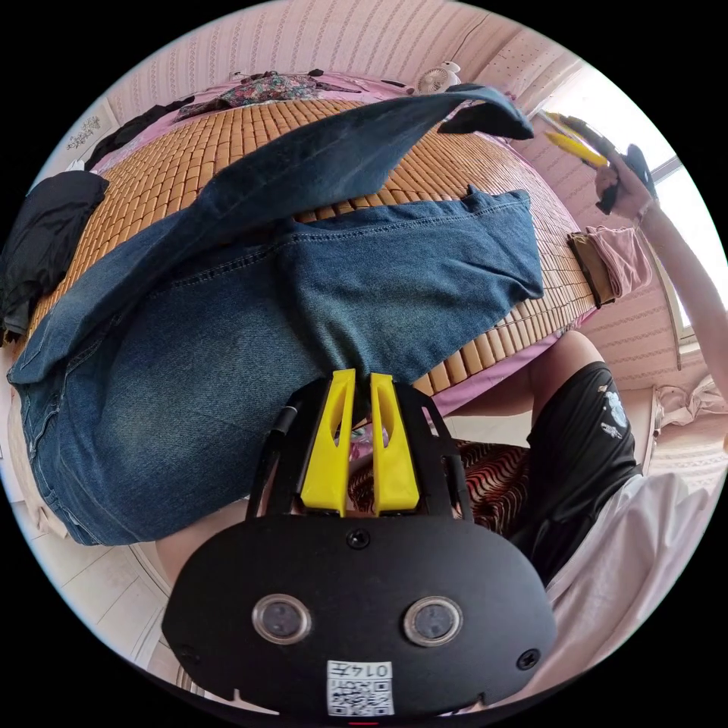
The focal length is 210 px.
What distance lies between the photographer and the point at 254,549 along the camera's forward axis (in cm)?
4.0

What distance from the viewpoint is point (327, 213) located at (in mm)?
222

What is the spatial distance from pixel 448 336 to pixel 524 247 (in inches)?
11.06

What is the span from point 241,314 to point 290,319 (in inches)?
1.74

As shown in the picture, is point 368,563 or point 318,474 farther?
point 318,474

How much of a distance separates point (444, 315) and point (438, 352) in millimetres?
42

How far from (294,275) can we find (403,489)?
7.08 inches

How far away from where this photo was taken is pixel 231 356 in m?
0.16

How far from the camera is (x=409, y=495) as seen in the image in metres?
0.06

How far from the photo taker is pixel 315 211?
21.7 cm

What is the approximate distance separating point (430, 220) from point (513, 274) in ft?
0.48

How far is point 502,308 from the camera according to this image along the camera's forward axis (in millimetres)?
243

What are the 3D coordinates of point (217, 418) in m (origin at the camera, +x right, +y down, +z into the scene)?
(-0.121, 0.038, 0.145)

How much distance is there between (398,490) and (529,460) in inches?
16.08

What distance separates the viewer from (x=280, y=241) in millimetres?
172

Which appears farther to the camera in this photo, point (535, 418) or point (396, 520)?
point (535, 418)

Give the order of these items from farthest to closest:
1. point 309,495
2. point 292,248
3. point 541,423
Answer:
point 541,423 → point 292,248 → point 309,495

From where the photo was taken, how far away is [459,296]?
0.22 m

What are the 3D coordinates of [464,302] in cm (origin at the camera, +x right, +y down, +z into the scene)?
(11.2, -8.0, 22.5)

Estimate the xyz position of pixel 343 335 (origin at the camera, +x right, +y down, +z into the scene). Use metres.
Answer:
(-0.020, -0.031, 0.181)

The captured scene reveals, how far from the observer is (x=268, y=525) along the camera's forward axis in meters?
0.05

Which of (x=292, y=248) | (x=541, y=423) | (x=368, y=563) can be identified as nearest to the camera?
(x=368, y=563)

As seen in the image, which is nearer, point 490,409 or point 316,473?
point 316,473
